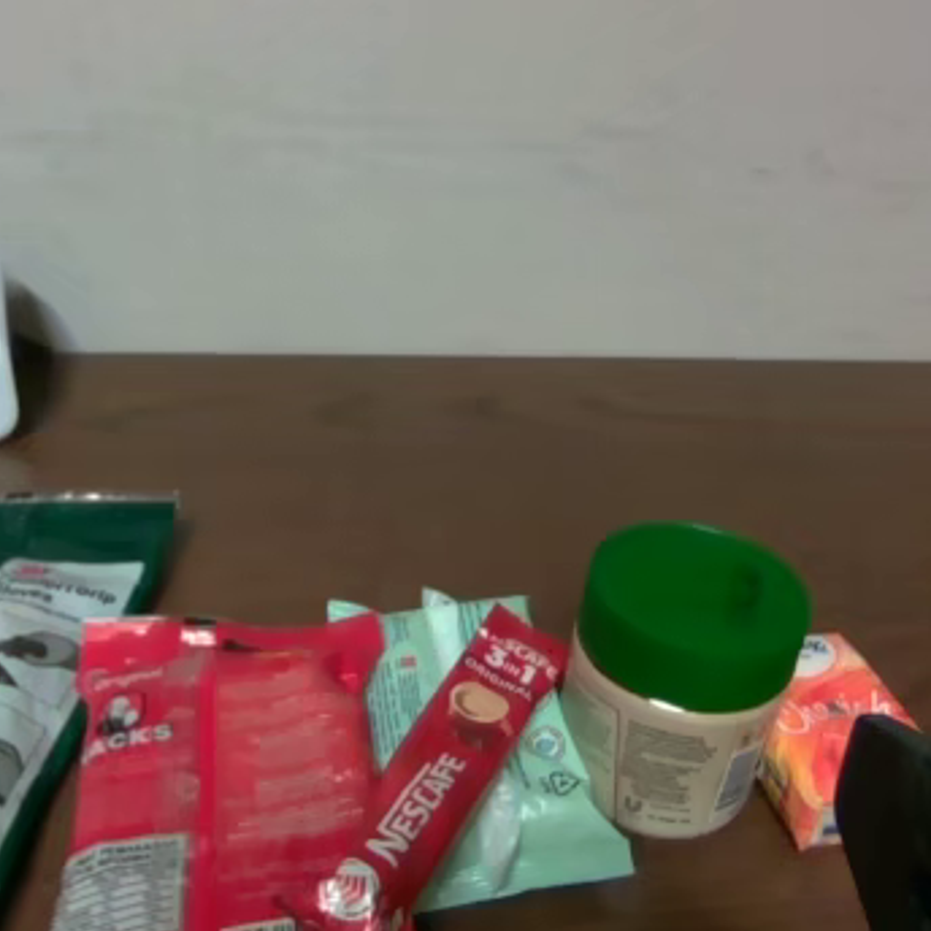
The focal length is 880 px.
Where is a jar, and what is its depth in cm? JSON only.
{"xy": [694, 621], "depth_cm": 25.0}
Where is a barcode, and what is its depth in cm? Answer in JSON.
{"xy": [734, 786], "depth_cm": 27.2}
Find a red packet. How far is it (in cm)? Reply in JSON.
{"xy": [350, 907], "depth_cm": 22.5}
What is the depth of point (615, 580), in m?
0.264
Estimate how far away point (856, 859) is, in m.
0.091
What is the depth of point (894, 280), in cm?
59.8
